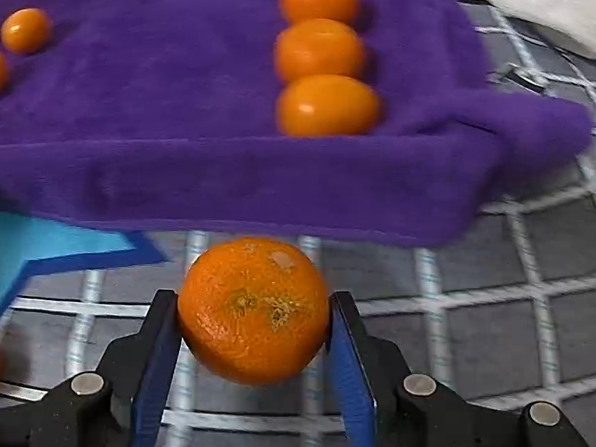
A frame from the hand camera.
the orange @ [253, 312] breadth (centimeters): 3.8
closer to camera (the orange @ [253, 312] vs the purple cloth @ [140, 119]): orange
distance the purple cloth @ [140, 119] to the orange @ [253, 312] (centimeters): 13.6
